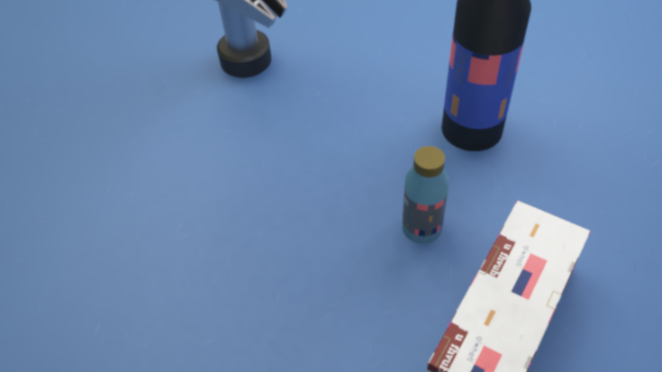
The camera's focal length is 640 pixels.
Question: Taking 30 cm as the threshold, is the bottle at (x=425, y=196) beyond it from the camera?
Answer: Yes.

Question: Check whether the distance from the camera to the box at (x=504, y=313) is below 20 cm.
Answer: No.

Question: distance camera pixel (x=600, y=103)
Measure in cm.
Answer: 82.5 cm from the camera.

